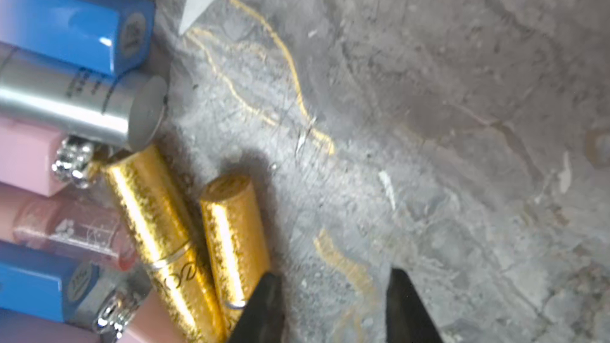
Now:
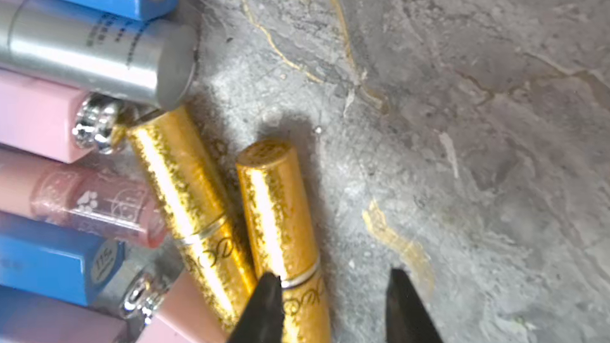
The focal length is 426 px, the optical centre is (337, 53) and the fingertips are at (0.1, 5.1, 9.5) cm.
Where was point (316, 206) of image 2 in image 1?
[272, 233]
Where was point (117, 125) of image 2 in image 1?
[93, 162]
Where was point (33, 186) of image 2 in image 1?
[15, 214]
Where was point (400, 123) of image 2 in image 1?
[345, 163]
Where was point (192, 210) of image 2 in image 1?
[159, 239]
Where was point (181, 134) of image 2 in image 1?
[150, 171]
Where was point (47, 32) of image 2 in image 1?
[30, 82]
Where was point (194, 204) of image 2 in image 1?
[162, 233]
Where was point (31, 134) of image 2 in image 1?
[13, 169]
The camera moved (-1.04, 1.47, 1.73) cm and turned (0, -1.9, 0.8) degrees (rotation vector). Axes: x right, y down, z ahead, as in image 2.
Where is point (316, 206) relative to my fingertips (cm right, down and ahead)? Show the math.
Match in image 1: (272, 233)
Lens distortion: small
Corrected for the turn = (272, 233) rotated by (0, 1.9, -0.8) degrees = (289, 233)
Disparity in x = 289 − 316 = -27 px
Pixels from centre = 289 − 337 = -48 px
Depth = (focal length × move right − pixels from centre × move ahead) ÷ disparity = (426 × (-1.04) − (-48) × 1.73) ÷ (-27) = (-443.04 − (-83.04)) ÷ (-27) = -360 ÷ (-27) = 13.3 cm
Right of the camera ≈ -0.7 cm
Down from the camera ≈ 4.4 cm
From the fingertips = (right, down, depth) − fingertips = (-0.7, 4.4, 13.3) − (0.1, 5.1, 9.5) = (-0.8, -0.7, 3.8) cm
Would the fingertips close on that exact spot? no
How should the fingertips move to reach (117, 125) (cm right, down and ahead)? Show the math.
Match in image 1: (93, 162)
Lens distortion: small, but non-square pixels can throw off triangulation
Depth by eye ≈ 12.6 cm
Right of the camera = (x − centre x) × depth ÷ focal length = (117 − 337) × 12.6 ÷ 426 = -6.5 cm
Down from the camera = (y − centre y) × depth ÷ focal length = (125 − 53) × 12.6 ÷ 426 = 2.1 cm
From the fingertips = (right, down, depth) − fingertips = (-6.5, 2.1, 12.6) − (0.1, 5.1, 9.5) = (-6.6, -3.0, 3.1) cm
Would the fingertips close on that exact spot? no
